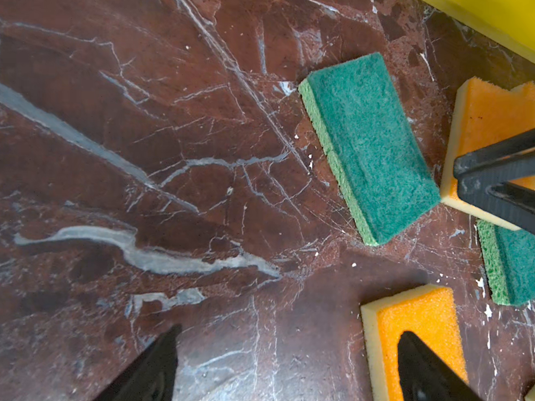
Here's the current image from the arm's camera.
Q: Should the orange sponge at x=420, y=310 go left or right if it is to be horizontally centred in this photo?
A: Left
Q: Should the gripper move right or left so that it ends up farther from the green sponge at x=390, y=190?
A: Left
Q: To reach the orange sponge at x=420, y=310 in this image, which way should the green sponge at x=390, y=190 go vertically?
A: Down
